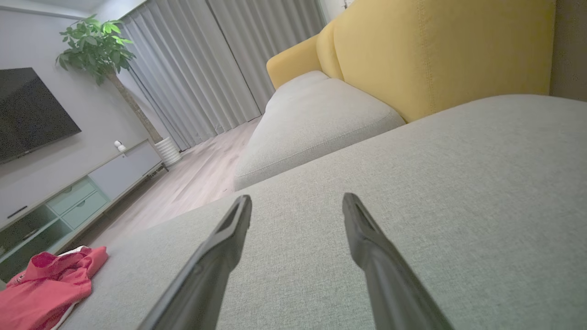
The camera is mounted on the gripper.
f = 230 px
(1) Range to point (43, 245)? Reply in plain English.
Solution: Approximately 1.65 metres.
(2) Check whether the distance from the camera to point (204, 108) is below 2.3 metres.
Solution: no
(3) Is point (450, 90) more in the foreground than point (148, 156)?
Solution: yes
